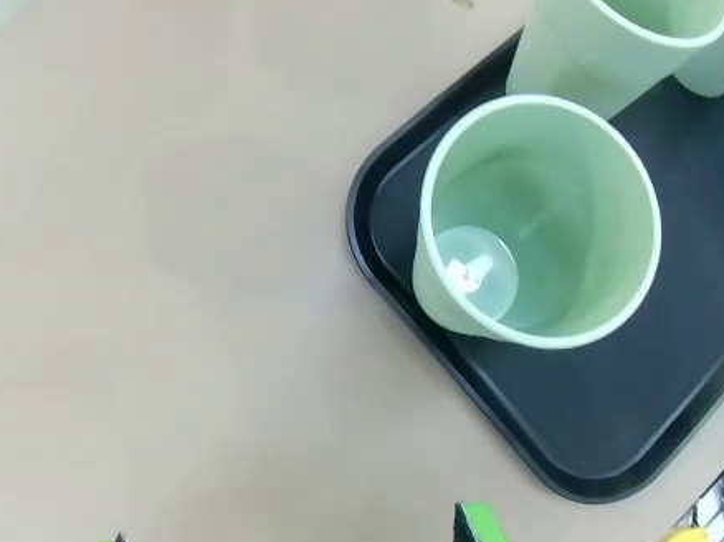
Can you tell if the spot at (x=48, y=318) is more than 20 inches away from the camera? Write 1 for yes and 0 for no.
0

So how far away from us is the spot at (x=704, y=445) in this picture?
13.4 inches.

how about the spot at (x=500, y=164), is it farther than 20 inches from the camera
Write 1 for yes and 0 for no.
0

Could you check if the spot at (x=392, y=304) is closer to the camera than 24 inches? Write 1 for yes and 0 for no.
1

From the viewpoint of this shot, is the spot at (x=214, y=99) under 6 inches away? Write 1 for yes and 0 for no.
0

Need depth of the spot at (x=366, y=106) from the camera.
14.5 inches.

How much is the distance from the spot at (x=366, y=106) to the spot at (x=561, y=104)?
7.3 inches.

What's the distance between the spot at (x=392, y=304) and the spot at (x=48, y=318)?
8.6 inches.

